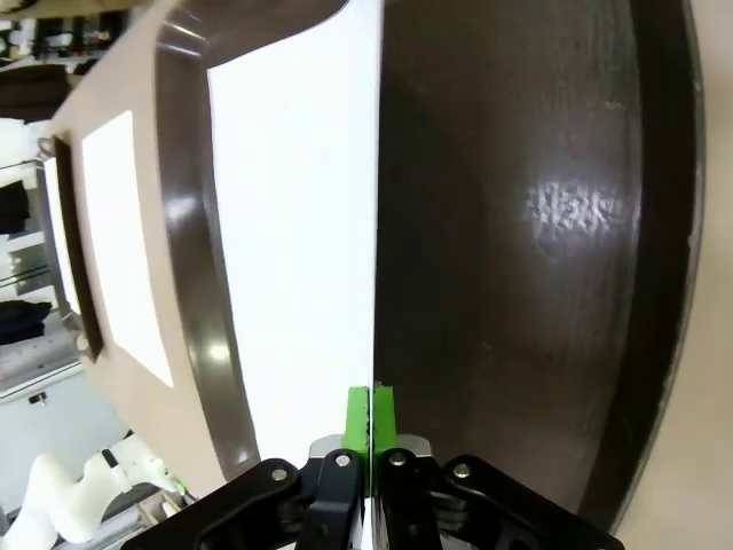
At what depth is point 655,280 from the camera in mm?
117

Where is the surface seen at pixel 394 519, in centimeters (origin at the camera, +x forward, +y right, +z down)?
(7.8, 0.8, 4.9)

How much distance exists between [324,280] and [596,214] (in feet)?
0.434

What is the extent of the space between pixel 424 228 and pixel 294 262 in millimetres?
74

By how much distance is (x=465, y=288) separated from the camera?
0.583 ft

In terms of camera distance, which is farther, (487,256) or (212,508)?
(487,256)

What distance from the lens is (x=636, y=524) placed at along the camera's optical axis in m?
0.137

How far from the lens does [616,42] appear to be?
0.099 metres

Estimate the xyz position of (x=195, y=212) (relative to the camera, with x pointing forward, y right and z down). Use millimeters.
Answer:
(269, -111, -52)

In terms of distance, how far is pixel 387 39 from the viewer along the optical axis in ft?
0.521

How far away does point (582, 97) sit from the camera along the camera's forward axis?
4.56 inches

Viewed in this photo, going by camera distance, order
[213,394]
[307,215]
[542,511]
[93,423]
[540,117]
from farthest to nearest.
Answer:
[93,423], [213,394], [307,215], [540,117], [542,511]

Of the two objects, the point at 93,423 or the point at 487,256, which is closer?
the point at 487,256

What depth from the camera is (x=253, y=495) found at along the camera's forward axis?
0.282ft

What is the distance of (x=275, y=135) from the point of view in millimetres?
201

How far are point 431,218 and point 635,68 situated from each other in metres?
0.106

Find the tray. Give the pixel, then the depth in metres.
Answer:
(573,213), 0.134 metres

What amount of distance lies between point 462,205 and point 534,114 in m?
0.049
